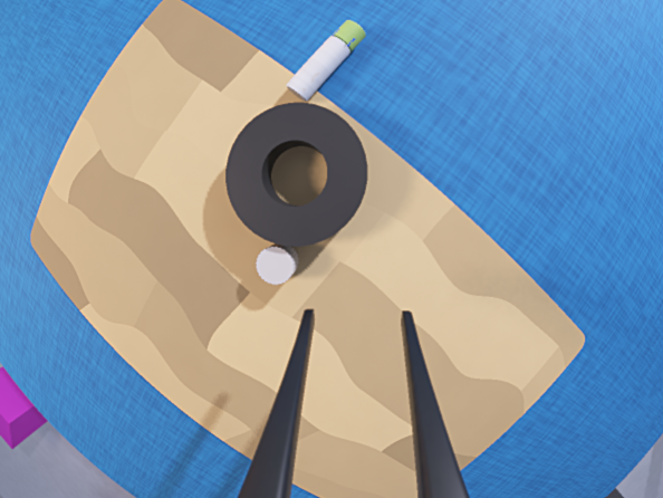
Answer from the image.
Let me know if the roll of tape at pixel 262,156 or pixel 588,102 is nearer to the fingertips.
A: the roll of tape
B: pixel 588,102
A: the roll of tape

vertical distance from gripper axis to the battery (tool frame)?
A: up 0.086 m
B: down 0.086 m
A: up 0.086 m

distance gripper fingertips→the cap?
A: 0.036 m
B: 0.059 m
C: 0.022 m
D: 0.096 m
B: 0.059 m

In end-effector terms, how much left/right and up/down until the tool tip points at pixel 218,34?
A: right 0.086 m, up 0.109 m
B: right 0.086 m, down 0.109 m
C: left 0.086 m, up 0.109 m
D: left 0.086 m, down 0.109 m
C: left 0.086 m, up 0.109 m

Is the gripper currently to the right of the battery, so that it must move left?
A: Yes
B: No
A: Yes

